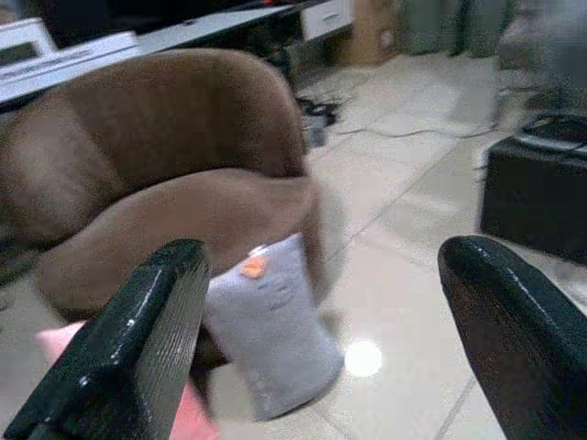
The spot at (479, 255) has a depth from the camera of 0.084 m.
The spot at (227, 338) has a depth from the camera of 0.783 m.
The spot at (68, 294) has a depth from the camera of 0.855 m.
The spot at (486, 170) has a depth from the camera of 1.118 m.
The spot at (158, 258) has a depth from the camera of 0.085 m.
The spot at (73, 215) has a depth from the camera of 1.019 m.
